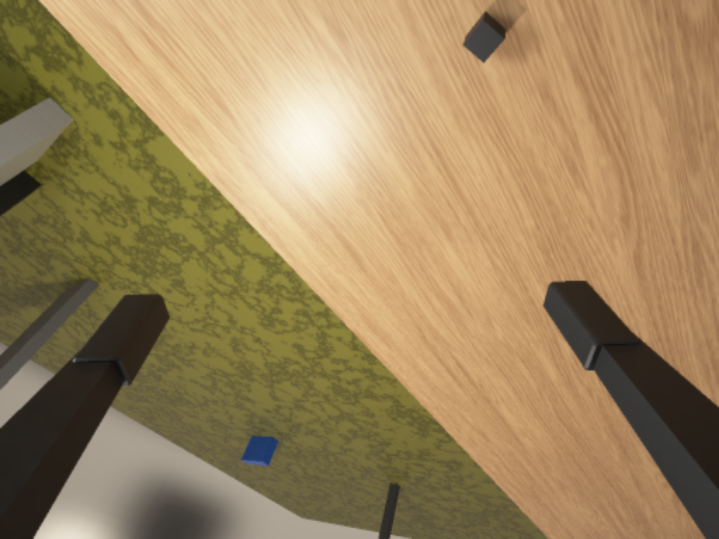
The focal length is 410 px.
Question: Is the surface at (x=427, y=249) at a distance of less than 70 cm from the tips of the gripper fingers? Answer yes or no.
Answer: yes

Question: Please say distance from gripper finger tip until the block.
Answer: 27.6 cm

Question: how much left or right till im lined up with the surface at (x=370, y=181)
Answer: right: 2.0 cm

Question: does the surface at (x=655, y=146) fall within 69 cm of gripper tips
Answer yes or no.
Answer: yes

